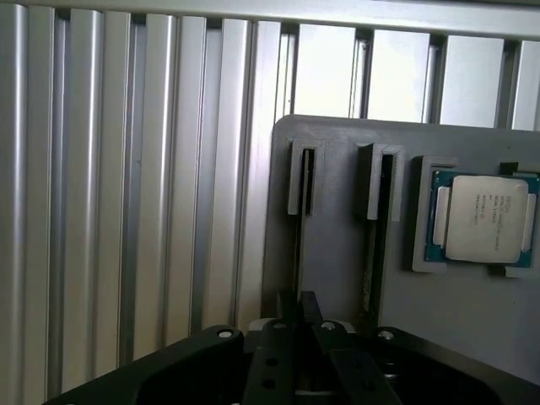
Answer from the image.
Query: Please tell me the depth of the square silver processor near [488, 204] as seen from the camera.
[A] 2in
[B] 3in
[C] 1in
[D] 6in
Result: [D]
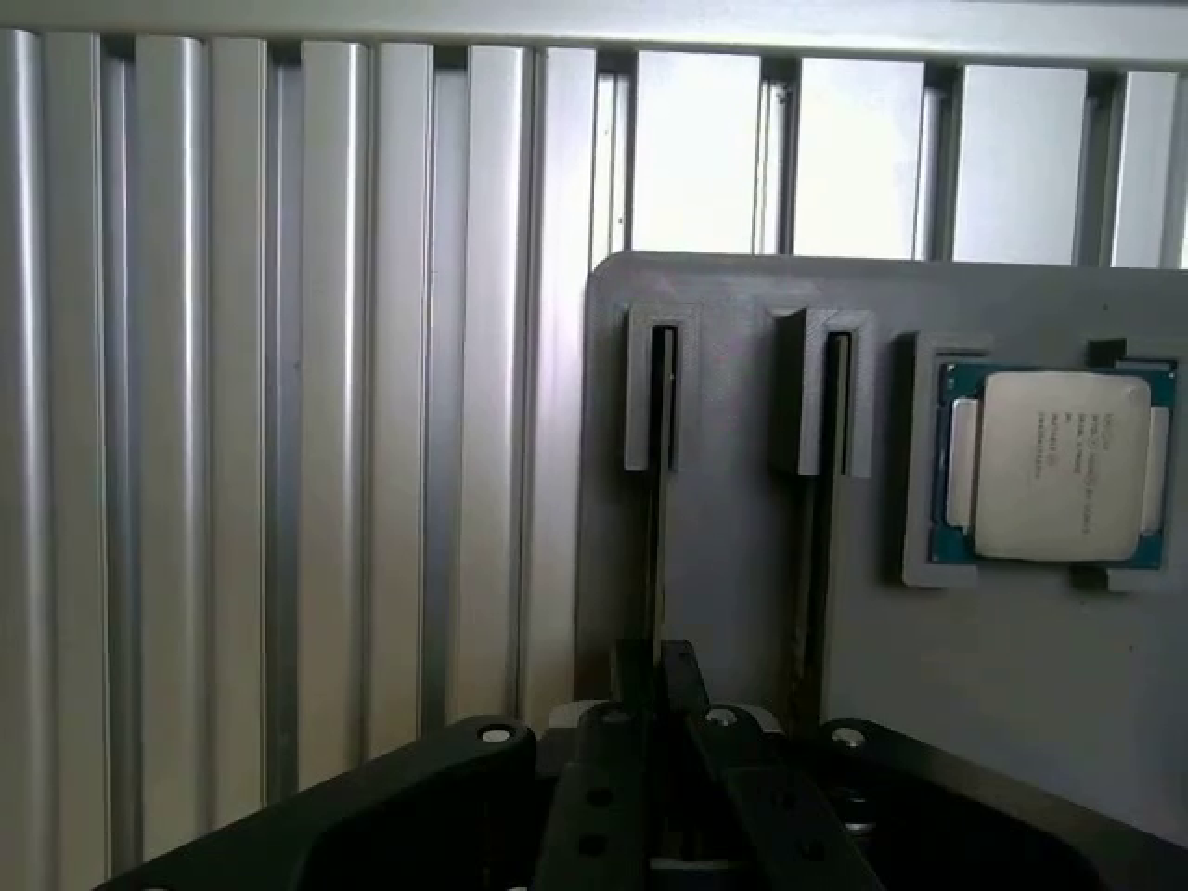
Query: Please tell me the depth of the square silver processor near [1066, 435] as seen from the camera.
[A] 6in
[B] 11in
[C] 19in
Result: [A]
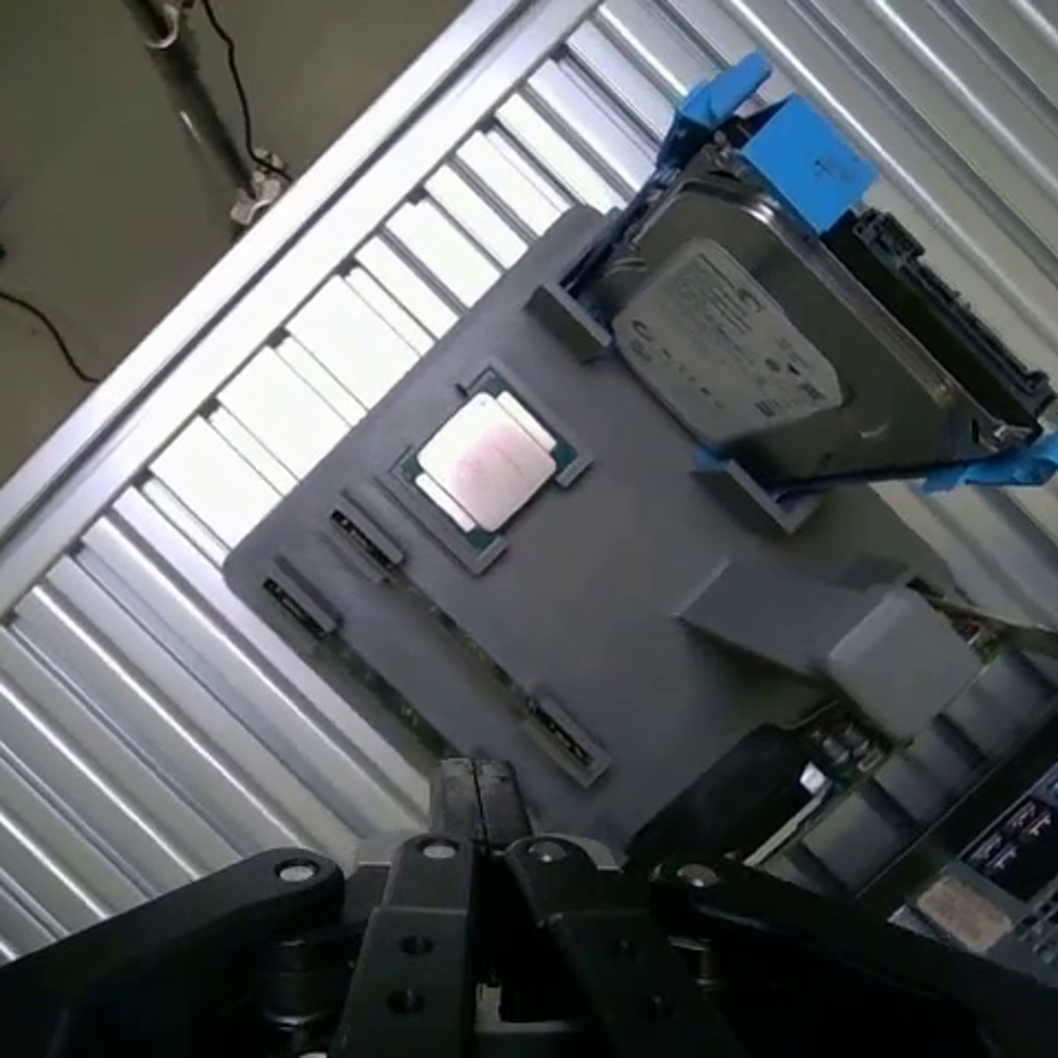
Query: Please tell me the depth of the square silver processor chip as seen from the camera.
[A] 28in
[B] 6in
[C] 3in
[D] 13in
Result: [D]
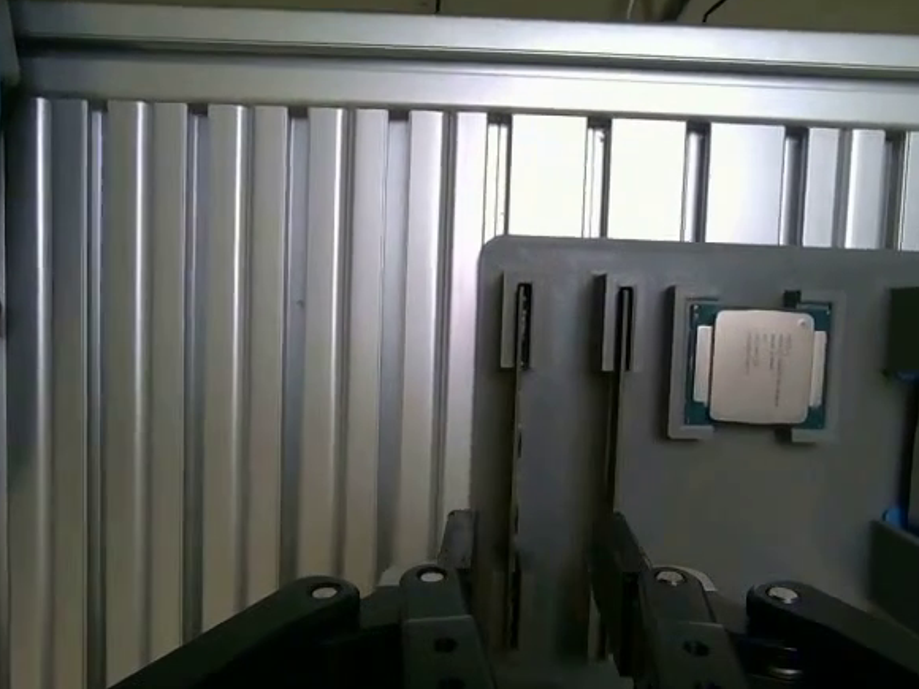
Query: Please tell me the depth of the square silver processor as seen from the camera.
[A] 6in
[B] 3in
[C] 9in
[D] 15in
Result: [C]
